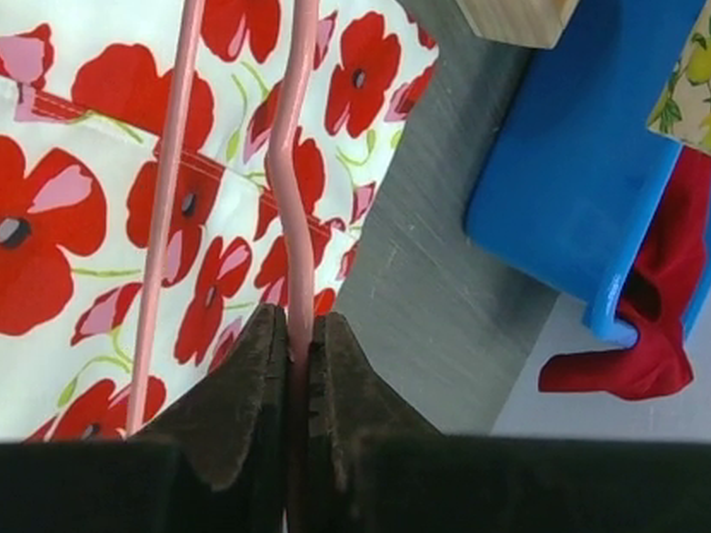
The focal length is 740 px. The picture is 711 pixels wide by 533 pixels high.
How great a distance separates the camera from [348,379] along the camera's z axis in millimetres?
106

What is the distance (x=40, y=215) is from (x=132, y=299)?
5.0 centimetres

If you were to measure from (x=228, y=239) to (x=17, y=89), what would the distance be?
0.13 meters

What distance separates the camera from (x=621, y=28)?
503 mm

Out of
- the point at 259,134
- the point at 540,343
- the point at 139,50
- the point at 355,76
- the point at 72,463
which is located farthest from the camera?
the point at 540,343

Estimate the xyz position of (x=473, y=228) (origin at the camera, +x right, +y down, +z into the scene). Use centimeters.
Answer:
(8.5, -2.8, 54.8)

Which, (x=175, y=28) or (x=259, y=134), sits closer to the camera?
(x=175, y=28)

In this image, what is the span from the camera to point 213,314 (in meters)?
0.34

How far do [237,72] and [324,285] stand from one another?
171 millimetres

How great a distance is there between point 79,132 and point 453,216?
0.35 metres

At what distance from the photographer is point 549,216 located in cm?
50.4

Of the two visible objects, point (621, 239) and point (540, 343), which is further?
point (540, 343)

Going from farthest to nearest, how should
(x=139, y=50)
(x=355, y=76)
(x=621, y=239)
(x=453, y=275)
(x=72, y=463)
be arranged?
1. (x=453, y=275)
2. (x=621, y=239)
3. (x=355, y=76)
4. (x=139, y=50)
5. (x=72, y=463)

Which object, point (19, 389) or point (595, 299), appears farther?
point (595, 299)

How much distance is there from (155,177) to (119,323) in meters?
0.06

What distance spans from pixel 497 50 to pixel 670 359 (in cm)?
29.5

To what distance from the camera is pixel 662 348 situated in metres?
0.59

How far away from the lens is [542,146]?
51.9 centimetres

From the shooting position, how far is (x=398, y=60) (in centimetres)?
39.9

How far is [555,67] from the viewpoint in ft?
1.72

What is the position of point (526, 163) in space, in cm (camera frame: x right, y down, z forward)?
(11.8, -7.2, 52.4)

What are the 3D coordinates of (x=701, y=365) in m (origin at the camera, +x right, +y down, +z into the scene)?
(0.347, 0.100, 0.772)

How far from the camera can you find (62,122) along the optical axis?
223 mm
